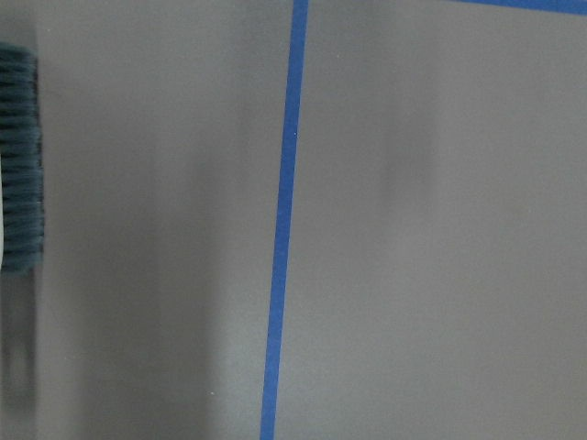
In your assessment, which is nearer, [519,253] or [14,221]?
[14,221]

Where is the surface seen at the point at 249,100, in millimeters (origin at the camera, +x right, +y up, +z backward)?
(-31, 81, -292)

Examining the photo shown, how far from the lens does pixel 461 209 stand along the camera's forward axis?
303mm

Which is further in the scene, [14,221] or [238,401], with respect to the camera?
[238,401]

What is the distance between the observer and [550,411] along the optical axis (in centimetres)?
31.9

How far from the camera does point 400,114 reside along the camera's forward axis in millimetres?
296

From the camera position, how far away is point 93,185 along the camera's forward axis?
29.3 centimetres

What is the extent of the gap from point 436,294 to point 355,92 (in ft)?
0.513

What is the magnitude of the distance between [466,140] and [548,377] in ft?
0.618

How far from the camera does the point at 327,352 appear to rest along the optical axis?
30.9 cm

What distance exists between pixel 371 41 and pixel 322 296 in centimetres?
18.2

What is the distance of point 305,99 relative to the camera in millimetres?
293

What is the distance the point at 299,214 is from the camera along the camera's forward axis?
0.983 ft

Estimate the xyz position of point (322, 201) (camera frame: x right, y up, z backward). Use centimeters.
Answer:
(2.0, 1.2, -30.0)

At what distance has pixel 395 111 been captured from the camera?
0.970 ft

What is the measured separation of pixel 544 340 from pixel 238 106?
0.281 m

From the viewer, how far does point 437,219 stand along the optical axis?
304 millimetres

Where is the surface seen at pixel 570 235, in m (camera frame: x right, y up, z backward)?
(0.202, -0.012, -0.308)

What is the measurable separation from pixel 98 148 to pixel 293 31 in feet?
0.510

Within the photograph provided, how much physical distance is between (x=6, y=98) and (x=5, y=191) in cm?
6.1
